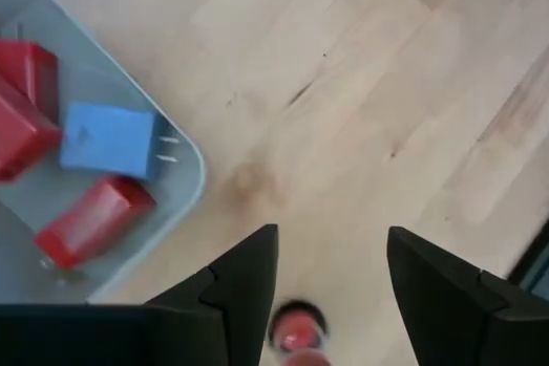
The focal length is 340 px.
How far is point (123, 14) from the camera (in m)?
0.246
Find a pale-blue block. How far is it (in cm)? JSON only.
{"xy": [111, 133], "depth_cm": 22.1}
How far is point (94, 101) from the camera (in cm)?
24.4
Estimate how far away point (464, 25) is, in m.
0.278
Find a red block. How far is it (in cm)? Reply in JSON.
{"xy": [11, 134], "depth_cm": 20.2}
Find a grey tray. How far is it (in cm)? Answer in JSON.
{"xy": [8, 210], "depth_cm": 23.5}
